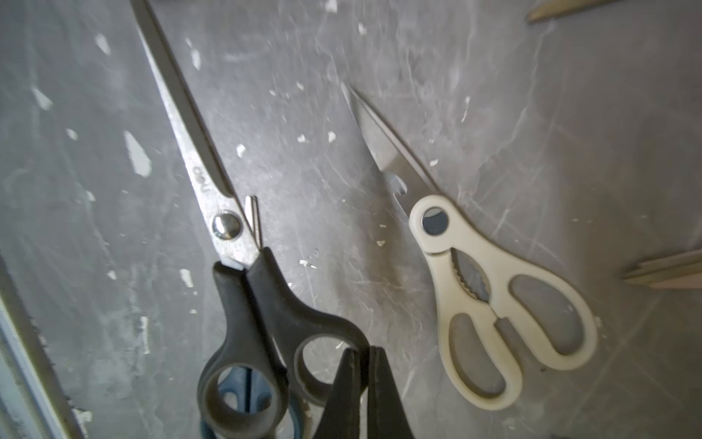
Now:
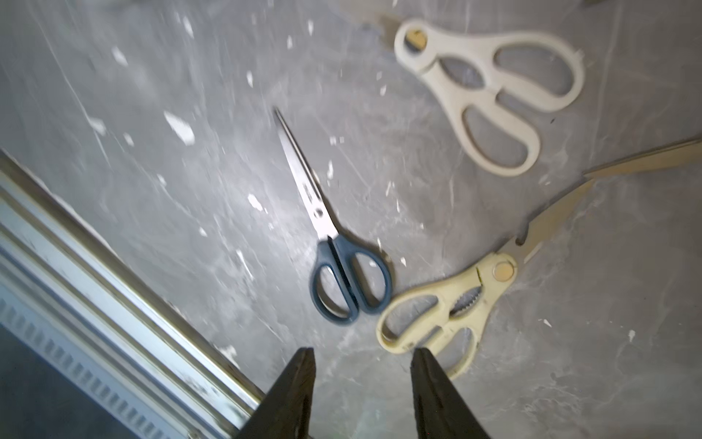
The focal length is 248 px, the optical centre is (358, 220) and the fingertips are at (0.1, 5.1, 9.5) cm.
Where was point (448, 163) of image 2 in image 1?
[417, 353]
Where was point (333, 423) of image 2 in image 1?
out of view
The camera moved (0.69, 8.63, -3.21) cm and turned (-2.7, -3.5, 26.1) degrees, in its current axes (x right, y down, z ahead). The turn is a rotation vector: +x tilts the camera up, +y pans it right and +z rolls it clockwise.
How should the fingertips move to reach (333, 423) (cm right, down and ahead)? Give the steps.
In image 1: out of view, so can't triangulate
Depth ≈ 24.5 cm
Right of the camera ≈ -2.4 cm
Down from the camera ≈ 18.8 cm
Offset = (right, down, depth) - fingertips = (-2.4, 18.8, 24.5) - (0.1, 5.1, 9.5) = (-2.5, 13.7, 15.0) cm
Between the fingers? no
